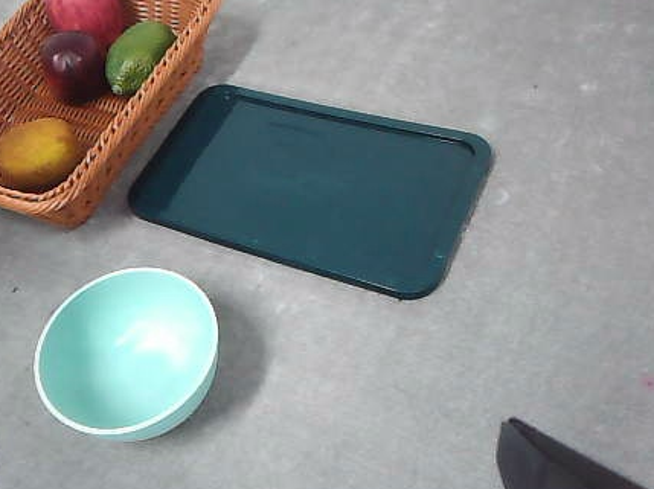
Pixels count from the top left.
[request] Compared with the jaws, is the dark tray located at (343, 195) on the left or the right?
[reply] right
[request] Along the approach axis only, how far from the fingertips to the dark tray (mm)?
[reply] ~427 mm
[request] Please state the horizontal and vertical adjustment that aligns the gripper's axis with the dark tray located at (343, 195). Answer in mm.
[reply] 78 mm right, 64 mm down
